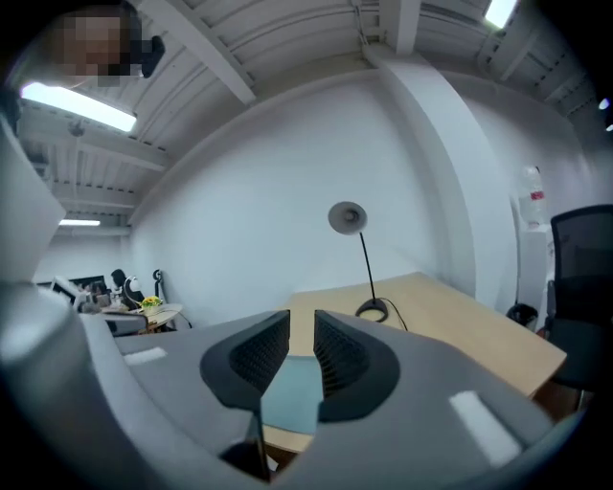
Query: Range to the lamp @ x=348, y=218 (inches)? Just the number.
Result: 22.1
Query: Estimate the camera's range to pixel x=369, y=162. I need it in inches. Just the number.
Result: 31.8
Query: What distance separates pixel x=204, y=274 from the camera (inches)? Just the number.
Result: 44.5
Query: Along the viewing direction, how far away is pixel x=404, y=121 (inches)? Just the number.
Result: 27.7
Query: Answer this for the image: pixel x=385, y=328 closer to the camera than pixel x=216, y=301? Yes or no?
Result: Yes.
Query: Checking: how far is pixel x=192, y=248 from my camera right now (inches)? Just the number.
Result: 44.0
